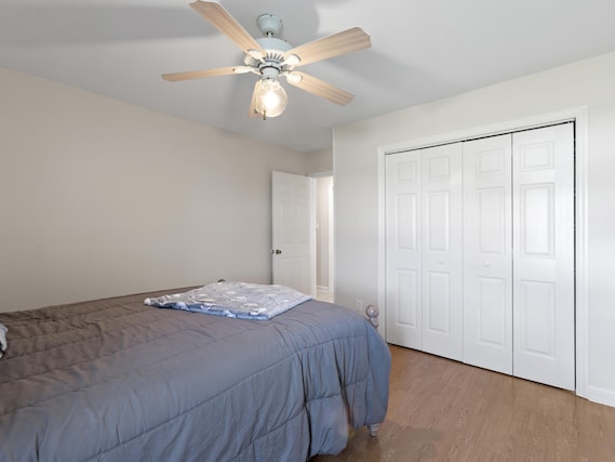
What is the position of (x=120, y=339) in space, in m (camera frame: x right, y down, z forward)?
(-0.77, 0.44, 1.30)

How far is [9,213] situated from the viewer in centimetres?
232

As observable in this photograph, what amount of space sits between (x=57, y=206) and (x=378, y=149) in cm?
292

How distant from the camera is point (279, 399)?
127cm

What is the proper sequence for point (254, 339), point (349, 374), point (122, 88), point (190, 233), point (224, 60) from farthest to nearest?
point (190, 233)
point (122, 88)
point (224, 60)
point (349, 374)
point (254, 339)

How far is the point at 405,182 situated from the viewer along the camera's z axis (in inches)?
125

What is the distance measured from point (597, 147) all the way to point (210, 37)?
8.77ft

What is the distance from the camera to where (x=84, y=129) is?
2687 millimetres

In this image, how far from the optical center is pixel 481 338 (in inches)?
109

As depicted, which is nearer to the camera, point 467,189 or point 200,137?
point 467,189

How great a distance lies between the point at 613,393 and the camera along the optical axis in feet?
7.11

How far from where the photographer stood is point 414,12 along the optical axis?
68.3 inches

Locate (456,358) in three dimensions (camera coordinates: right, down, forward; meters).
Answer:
(1.34, 1.15, 2.89)

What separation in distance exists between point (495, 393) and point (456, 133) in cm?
210

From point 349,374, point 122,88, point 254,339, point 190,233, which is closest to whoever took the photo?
point 254,339

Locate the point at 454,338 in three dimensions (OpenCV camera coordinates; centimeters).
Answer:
(132, 97, 291)

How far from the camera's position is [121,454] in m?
0.84

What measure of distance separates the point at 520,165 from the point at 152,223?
3.29 meters

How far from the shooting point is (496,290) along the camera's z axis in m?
2.69

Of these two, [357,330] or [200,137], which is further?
[200,137]

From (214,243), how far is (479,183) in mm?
2745

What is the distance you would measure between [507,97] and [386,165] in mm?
1130

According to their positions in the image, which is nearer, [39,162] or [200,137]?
[39,162]
